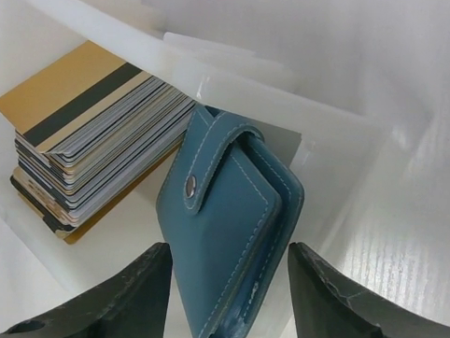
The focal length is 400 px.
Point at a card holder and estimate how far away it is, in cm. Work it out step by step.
Position in the image: (231, 221)
Endpoints: (184, 309), (260, 133)
Size in pixels = sqrt((260 - 184)**2 + (309 - 133)**2) = 192 px
Real size ~ 7.8 cm
Depth = focal length * real size / size in pixels = 400 * 7.8 / 192 = 16.2 cm
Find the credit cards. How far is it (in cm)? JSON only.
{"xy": [91, 128], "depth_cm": 18.3}
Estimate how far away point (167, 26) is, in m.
0.222
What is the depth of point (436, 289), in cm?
16.2
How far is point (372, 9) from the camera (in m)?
0.157
